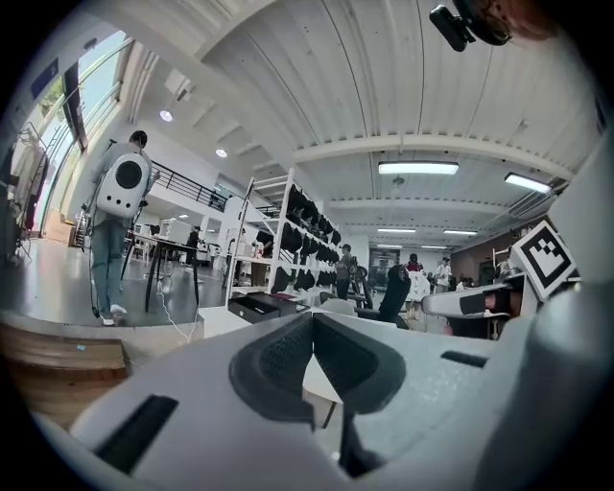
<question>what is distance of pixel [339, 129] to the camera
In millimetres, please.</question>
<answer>1707 mm</answer>
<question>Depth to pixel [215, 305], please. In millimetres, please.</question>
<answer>1668 mm</answer>
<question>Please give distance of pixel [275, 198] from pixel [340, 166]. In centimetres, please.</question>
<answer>144.7 cm</answer>
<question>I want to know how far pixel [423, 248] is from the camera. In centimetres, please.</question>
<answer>431.0 cm</answer>
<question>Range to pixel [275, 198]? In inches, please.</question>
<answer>72.0 in</answer>
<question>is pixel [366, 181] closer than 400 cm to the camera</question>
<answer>yes</answer>
